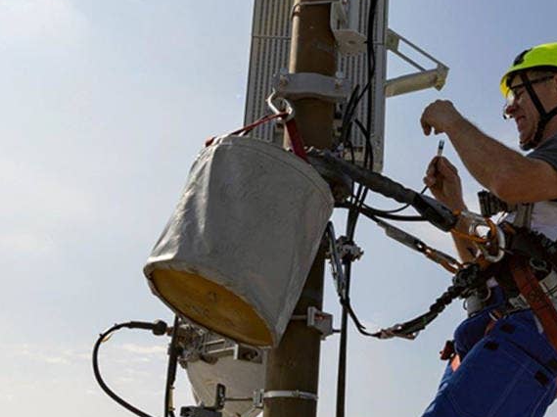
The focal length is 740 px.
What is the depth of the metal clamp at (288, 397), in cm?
308.2
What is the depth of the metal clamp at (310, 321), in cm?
316.2
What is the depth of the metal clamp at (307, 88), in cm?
342.2
